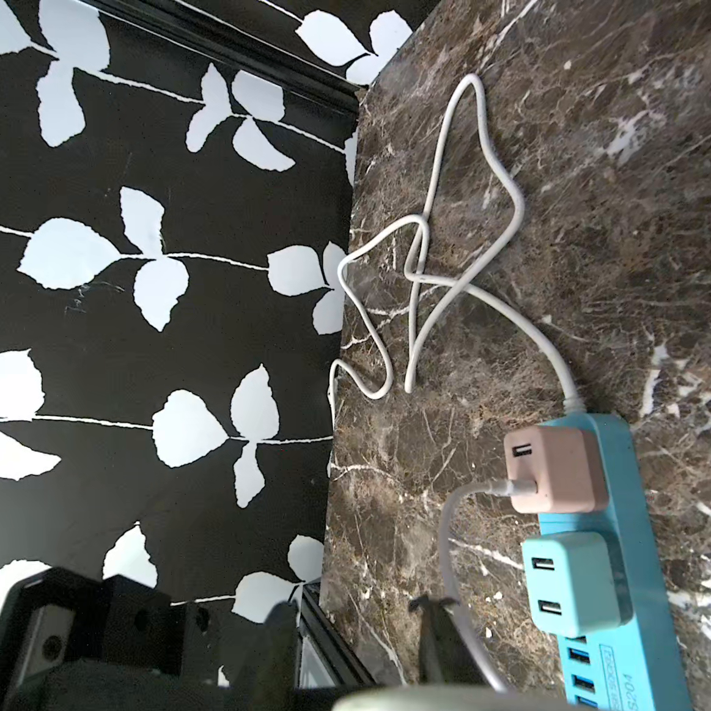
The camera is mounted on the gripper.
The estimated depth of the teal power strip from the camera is 8 inches.
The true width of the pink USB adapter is 2 inches.
